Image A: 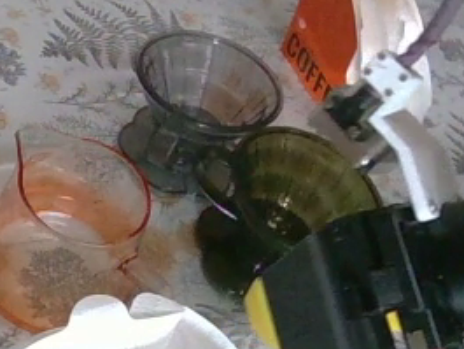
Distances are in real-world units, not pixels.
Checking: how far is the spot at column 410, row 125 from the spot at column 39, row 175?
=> ~21.2 cm.
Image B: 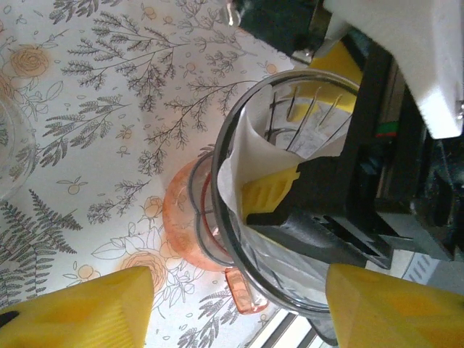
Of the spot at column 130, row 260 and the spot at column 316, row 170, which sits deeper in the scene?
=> The spot at column 130, row 260.
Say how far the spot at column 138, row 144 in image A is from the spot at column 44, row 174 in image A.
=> ~8.9 cm.
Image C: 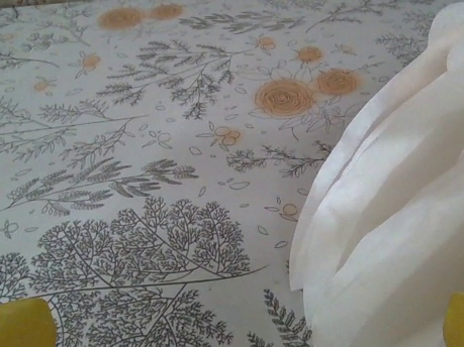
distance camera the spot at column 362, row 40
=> ~31.1 cm.
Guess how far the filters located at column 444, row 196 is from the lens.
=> ~11.2 cm.
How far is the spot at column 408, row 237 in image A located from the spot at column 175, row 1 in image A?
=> ~43.2 cm.
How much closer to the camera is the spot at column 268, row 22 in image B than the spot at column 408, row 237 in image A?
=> 23.3 cm.
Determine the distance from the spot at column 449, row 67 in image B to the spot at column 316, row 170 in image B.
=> ~4.4 cm.
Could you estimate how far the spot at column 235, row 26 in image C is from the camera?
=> ~33.4 cm.
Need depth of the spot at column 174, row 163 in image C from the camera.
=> ~23.7 cm.
